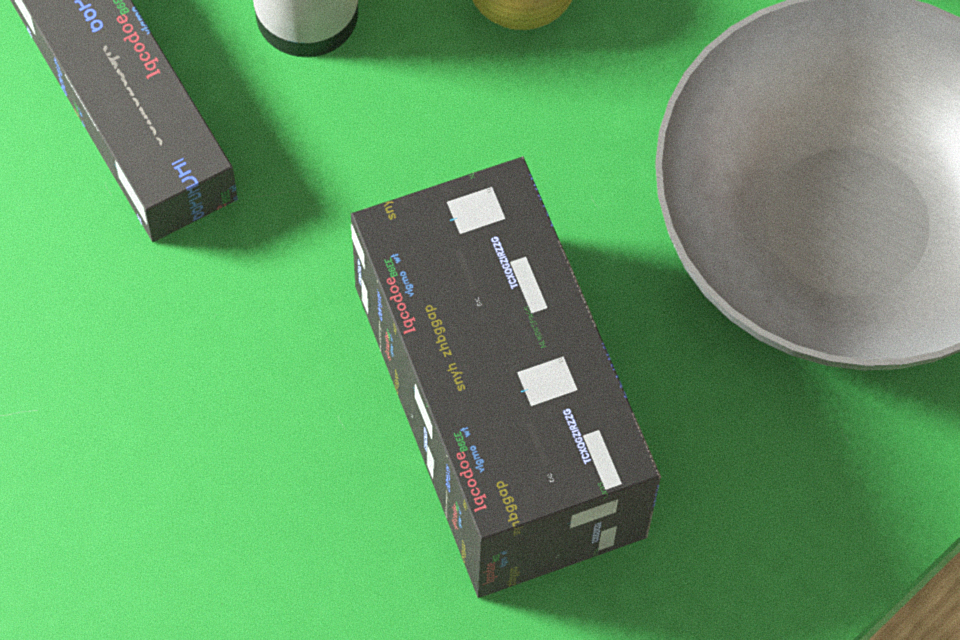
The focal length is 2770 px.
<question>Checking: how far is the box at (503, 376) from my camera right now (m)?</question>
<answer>1.22 m</answer>
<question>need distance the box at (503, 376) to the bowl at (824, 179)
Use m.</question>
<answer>0.23 m</answer>
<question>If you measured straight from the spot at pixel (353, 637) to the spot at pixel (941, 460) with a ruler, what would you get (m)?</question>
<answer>0.29 m</answer>
